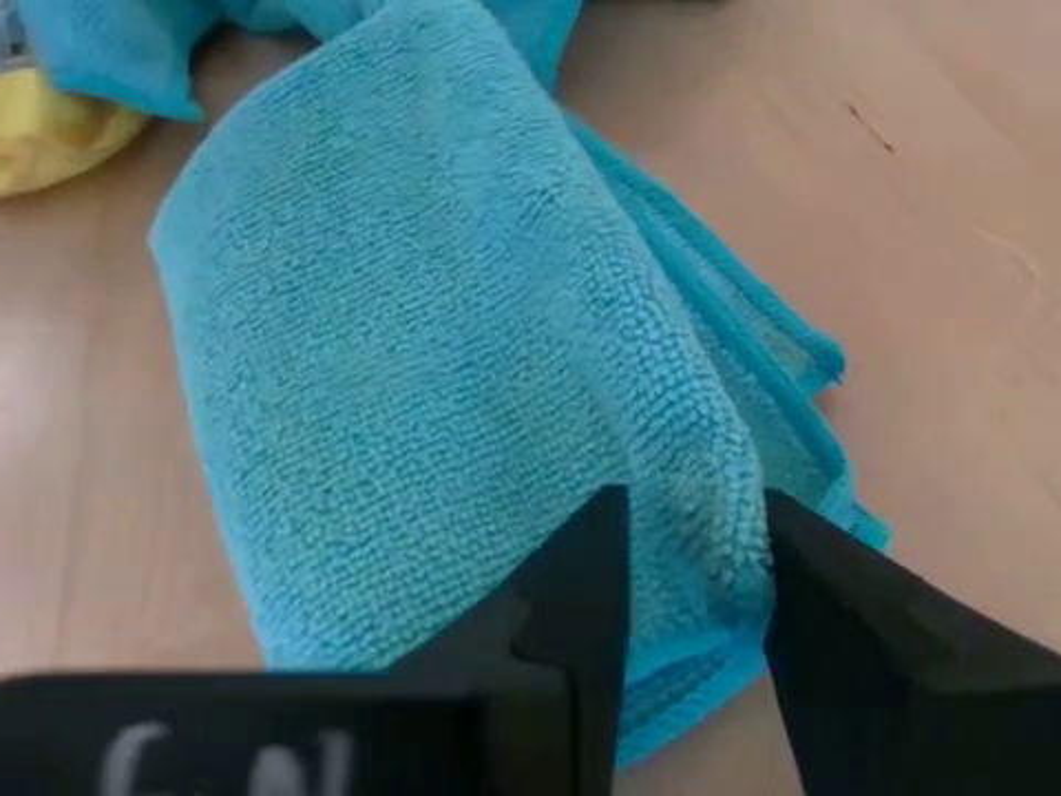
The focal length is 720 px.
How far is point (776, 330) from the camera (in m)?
0.142
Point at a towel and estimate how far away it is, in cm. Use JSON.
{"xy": [482, 341], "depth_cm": 12.3}
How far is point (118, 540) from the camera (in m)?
0.154
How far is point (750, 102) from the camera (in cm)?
19.5
